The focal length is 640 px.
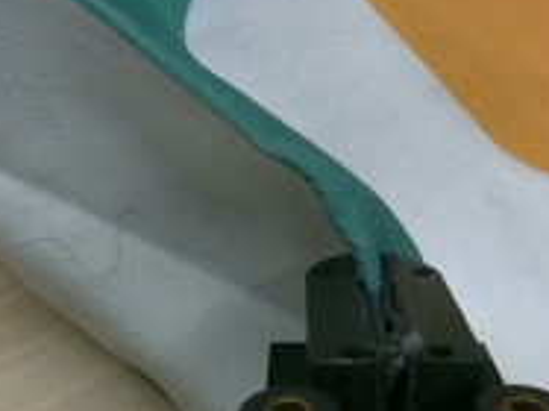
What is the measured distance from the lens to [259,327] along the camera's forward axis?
0.355 feet

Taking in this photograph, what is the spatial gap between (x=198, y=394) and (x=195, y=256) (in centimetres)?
2.4

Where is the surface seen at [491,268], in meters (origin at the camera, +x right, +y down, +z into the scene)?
(0.045, 0.013, 0.129)

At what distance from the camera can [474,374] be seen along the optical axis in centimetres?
7.2

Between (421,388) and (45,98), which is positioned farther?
(45,98)

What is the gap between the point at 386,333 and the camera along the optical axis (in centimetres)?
8.5

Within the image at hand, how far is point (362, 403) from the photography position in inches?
2.90

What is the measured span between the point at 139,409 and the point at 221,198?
4.5 centimetres

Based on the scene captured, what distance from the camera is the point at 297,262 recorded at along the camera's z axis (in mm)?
110

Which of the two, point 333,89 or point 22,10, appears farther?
point 333,89

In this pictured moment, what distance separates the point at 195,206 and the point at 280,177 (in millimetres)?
17

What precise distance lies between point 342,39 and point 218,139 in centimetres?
7.7

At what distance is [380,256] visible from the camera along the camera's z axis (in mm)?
99

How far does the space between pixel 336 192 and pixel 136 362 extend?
0.045 meters

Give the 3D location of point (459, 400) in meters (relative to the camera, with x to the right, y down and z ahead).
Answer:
(0.022, 0.023, 0.072)

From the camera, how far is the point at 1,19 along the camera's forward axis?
11.1 centimetres

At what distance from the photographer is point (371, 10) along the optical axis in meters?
0.177

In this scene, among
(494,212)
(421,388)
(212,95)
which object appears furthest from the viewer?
(494,212)

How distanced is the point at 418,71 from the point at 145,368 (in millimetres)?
106

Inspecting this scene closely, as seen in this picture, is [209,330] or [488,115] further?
[488,115]

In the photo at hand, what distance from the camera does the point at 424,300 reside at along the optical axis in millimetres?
86

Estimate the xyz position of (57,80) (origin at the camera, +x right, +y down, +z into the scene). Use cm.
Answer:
(-3.6, -2.1, 11.2)

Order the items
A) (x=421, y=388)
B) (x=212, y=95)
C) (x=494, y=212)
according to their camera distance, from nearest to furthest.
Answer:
1. (x=421, y=388)
2. (x=212, y=95)
3. (x=494, y=212)
